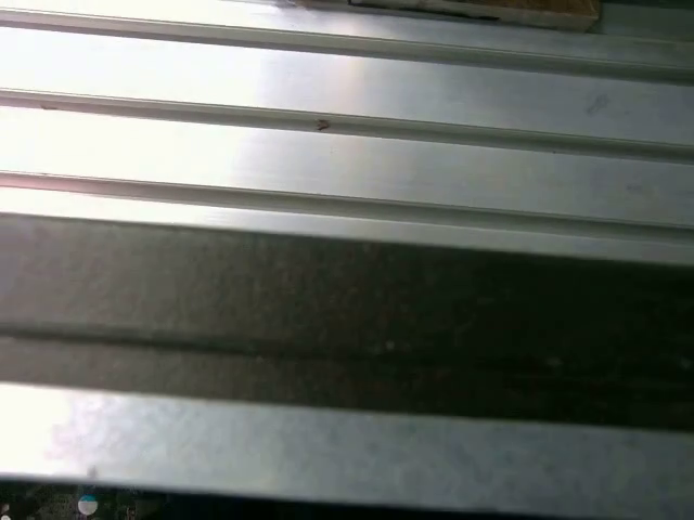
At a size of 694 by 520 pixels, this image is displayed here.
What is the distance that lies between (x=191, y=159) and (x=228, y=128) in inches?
0.92

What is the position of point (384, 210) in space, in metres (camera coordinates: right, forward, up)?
(0.019, 0.207, 0.026)

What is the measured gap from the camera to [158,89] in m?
0.21

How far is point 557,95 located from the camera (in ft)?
0.69

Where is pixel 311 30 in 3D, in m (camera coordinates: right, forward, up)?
(-0.016, 0.209, 0.114)

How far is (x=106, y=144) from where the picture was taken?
8.05 inches

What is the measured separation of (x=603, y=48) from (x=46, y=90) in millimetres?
273

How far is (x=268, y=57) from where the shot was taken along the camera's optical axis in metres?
0.21

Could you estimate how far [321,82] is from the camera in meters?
0.21

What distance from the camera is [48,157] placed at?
0.664ft

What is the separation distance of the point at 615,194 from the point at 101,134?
24.9 cm

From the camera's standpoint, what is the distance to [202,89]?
20.7 cm

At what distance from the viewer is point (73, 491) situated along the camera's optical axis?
17.3cm

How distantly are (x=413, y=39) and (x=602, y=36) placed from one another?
9.4 cm

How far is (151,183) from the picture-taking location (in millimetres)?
203

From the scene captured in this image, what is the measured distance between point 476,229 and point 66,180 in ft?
0.65

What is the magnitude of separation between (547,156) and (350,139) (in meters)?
0.10

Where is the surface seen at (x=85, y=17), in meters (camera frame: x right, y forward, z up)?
(-0.126, 0.207, 0.120)
